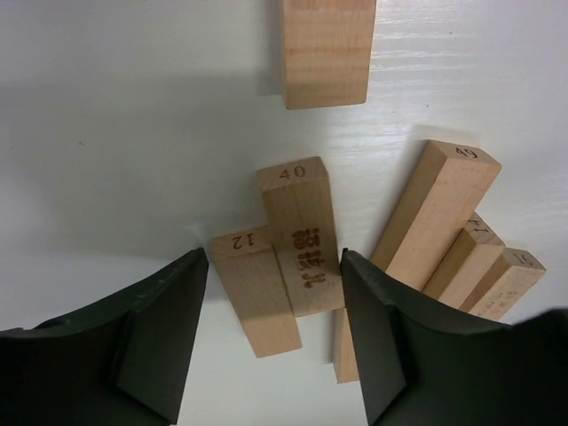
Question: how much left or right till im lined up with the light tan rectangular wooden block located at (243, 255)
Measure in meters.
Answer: Left by 0.010m.

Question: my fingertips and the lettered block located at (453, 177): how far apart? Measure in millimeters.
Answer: About 77mm.

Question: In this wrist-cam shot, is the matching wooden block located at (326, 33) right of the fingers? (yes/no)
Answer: Yes.

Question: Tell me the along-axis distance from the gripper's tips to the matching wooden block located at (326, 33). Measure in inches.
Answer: About 0.4in.

